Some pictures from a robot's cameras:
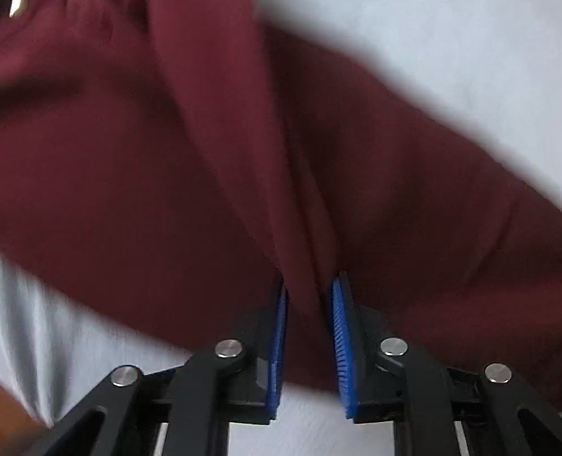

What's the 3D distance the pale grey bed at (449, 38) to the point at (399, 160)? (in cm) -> 25.7 centimetres.
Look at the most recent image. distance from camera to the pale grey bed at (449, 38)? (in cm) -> 32.2 centimetres.
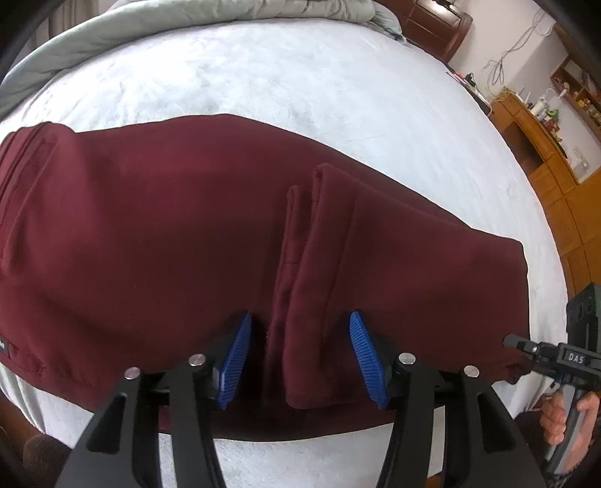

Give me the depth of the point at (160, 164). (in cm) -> 13.4 centimetres.
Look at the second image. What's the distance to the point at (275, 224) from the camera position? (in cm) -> 13.2 centimetres.
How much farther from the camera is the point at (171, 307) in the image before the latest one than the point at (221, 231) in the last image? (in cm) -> 4.0 centimetres.
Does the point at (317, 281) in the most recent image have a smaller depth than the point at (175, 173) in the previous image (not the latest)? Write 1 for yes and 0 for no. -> 1
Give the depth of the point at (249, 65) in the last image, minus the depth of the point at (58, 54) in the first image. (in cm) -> 8.1 centimetres.
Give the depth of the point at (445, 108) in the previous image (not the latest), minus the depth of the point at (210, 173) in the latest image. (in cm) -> 13.0 centimetres.
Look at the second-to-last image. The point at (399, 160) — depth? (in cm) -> 19.1 centimetres.
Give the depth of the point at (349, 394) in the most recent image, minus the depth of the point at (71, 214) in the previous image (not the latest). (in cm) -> -5.1 centimetres.
